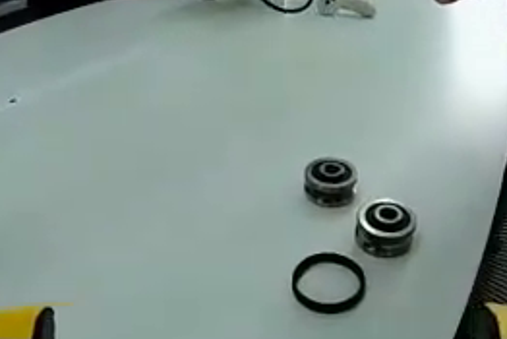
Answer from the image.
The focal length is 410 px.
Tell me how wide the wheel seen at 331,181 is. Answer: approximately 4.0 centimetres
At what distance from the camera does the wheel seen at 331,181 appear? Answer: approximately 30.6 centimetres
